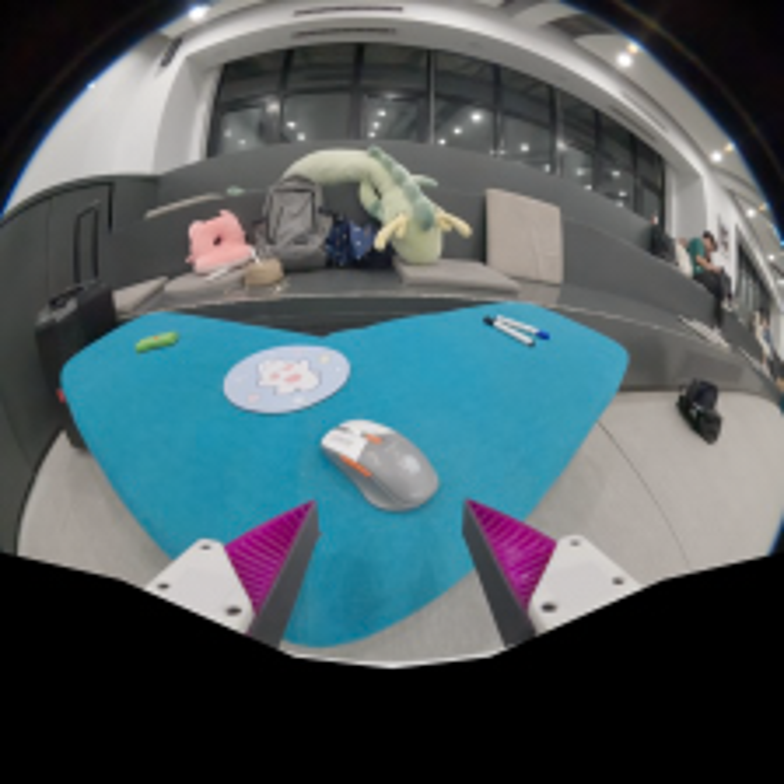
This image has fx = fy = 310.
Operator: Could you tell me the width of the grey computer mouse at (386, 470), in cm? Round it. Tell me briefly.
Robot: The true width of the grey computer mouse at (386, 470) is 6cm.
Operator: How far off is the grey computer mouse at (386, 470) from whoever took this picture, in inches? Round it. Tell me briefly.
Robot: The distance from the camera to the grey computer mouse at (386, 470) is 10in.
